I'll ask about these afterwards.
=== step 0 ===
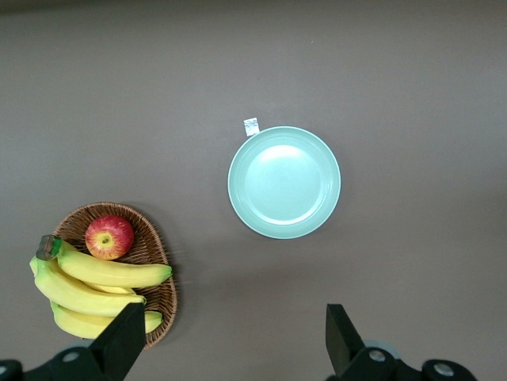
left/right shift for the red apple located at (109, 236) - 9.0 in to the left
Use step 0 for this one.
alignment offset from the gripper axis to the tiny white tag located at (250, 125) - 0.0 in to the right, 5.9 in up
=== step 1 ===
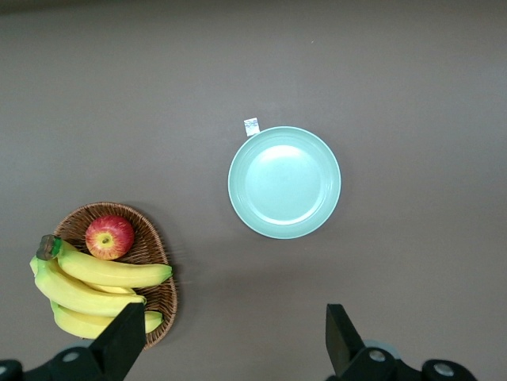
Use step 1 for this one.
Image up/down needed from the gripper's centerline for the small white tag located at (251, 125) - Up
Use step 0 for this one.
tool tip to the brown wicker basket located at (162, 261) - 16.0 in
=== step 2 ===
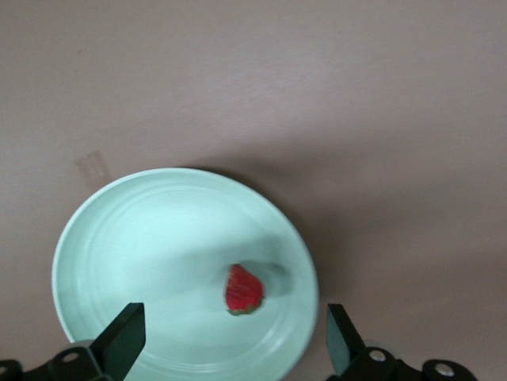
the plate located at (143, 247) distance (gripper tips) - 4.4 in
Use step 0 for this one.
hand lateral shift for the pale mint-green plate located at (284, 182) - 2.4 in to the right
